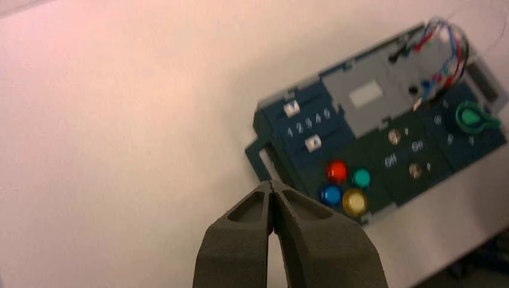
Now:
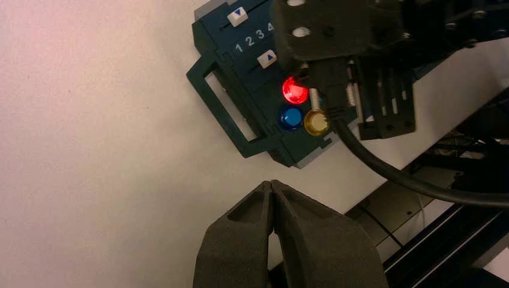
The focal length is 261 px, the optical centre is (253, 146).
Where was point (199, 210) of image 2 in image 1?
hidden
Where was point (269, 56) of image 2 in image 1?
[315, 141]
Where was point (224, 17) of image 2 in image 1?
[281, 109]
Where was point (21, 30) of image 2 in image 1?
[127, 104]
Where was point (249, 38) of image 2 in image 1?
[299, 125]
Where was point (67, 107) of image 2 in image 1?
[143, 164]
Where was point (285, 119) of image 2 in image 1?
[325, 195]
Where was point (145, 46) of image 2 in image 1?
[213, 123]
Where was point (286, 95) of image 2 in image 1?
[328, 175]
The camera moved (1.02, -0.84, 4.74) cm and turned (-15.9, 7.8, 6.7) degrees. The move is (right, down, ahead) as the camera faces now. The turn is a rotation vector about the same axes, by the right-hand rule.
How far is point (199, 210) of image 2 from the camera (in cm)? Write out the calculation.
Same point in image 1: hidden, so can't triangulate
Depth ≈ 38.4 cm
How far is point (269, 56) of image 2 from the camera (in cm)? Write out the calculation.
Same point in image 1: (315, 141)
Lens distortion: small
With the camera's turn undone = (315, 141) rotated by (15.9, -7.8, -6.7) degrees = (275, 62)
Shift in x = 275 − 269 = 6 px, too small to triangulate
Depth ≈ 28.5 cm
